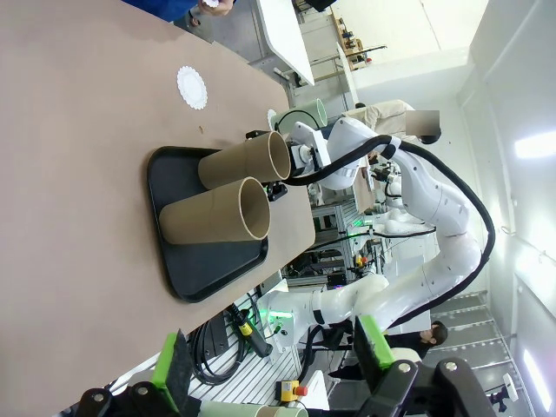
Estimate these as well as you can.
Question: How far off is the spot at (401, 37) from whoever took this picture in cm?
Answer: 316 cm

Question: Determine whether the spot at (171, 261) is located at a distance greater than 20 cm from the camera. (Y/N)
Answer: Y

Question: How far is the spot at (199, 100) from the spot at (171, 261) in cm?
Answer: 32 cm

